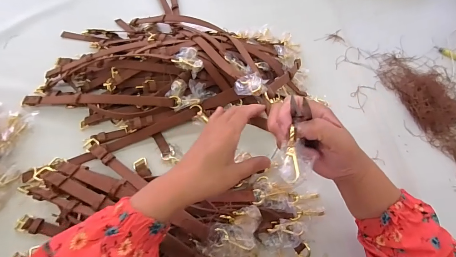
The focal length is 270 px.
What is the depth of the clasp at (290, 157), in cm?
26.8
